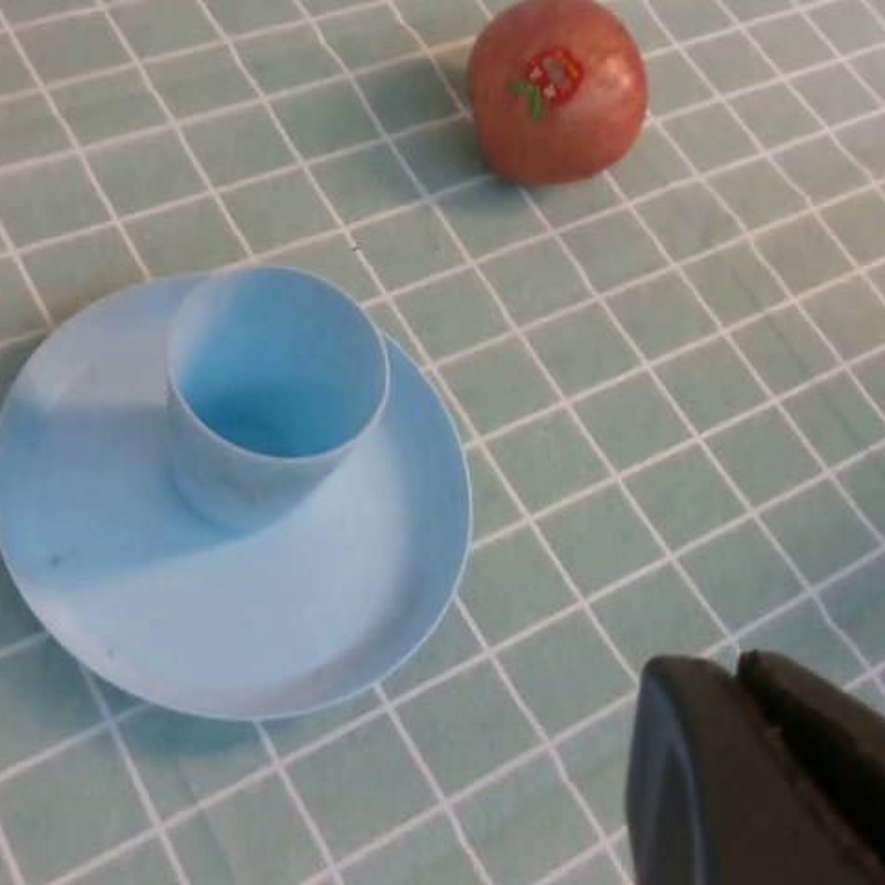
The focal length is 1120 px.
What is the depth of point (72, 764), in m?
0.387
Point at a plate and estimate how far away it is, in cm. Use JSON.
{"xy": [353, 609], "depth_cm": 42.8}
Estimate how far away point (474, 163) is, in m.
0.547
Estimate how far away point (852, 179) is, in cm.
59.4
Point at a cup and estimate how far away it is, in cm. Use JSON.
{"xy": [268, 388], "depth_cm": 43.3}
